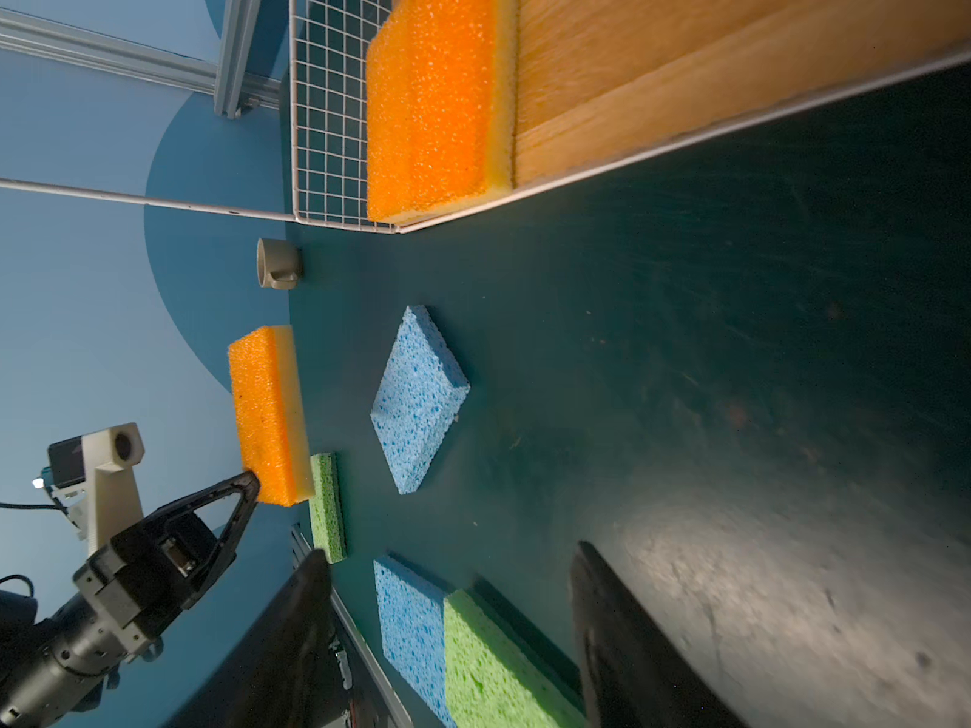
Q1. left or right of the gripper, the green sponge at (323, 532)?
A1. Left for the green sponge at (323, 532).

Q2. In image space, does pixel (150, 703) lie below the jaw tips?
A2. Yes.

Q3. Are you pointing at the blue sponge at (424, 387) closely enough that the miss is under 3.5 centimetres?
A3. No.

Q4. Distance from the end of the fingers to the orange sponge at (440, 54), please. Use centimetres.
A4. Looks like 21.3 centimetres.

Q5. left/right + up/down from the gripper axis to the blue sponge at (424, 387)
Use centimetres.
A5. The alignment correction needed for the blue sponge at (424, 387) in the end effector's frame is 0.9 centimetres to the left and 6.8 centimetres down.

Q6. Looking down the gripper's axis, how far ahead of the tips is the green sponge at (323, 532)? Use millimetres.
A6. 270 millimetres along the approach axis.

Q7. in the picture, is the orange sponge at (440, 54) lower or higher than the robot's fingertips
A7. The orange sponge at (440, 54) is higher in the picture.

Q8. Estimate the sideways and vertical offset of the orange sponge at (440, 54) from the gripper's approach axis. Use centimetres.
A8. Go 0.2 centimetres to the right and 11.2 centimetres up.

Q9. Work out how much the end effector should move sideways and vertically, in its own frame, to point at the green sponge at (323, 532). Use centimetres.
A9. To center the green sponge at (323, 532) on the tool axis, the gripper moves 13.5 centimetres to the left and 32.6 centimetres down.

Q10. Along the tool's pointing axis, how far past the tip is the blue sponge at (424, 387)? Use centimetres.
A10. 17.0 centimetres in the pointing direction.

